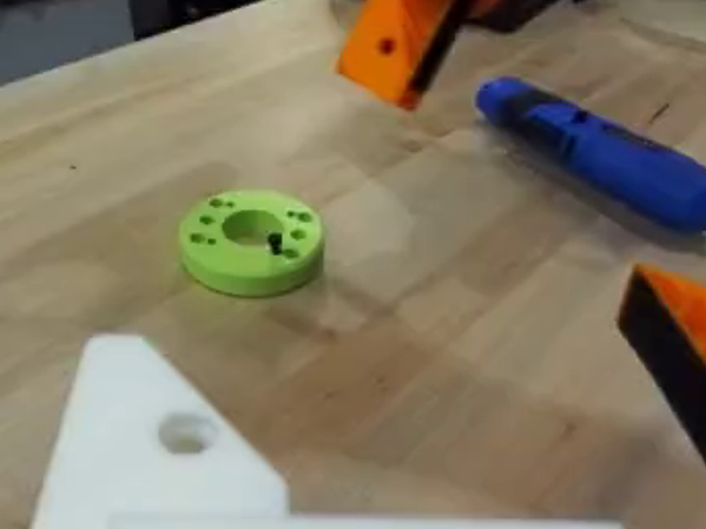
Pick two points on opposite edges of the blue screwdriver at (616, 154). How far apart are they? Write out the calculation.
Real span ≈ 4.4 cm
Endpoints: (598, 189), (629, 131)
Apparent span = √((629 - 598)² + (189 - 131)²) = 66 px
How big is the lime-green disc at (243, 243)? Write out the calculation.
Real span ≈ 8.6 cm
Endpoints: (180, 243), (324, 243)
Apparent span = 324 - 180 = 144 px
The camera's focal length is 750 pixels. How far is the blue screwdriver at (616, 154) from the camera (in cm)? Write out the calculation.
Distance = focal length × real span / apparent span = 750 × 4.4 / 66 = 50.0 cm
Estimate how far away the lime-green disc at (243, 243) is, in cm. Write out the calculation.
Distance = focal length × real span / apparent span = 750 × 8.6 / 144 = 44.8 cm
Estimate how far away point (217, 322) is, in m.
0.424
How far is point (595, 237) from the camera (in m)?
0.499
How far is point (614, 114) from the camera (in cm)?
64.4
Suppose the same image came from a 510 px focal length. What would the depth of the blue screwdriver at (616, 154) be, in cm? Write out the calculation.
Distance = focal length × real span / apparent span = 510 × 4.4 / 66 = 34.0 cm
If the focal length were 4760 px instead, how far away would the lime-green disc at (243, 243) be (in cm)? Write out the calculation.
Distance = focal length × real span / apparent span = 4760 × 8.6 / 144 = 284.3 cm
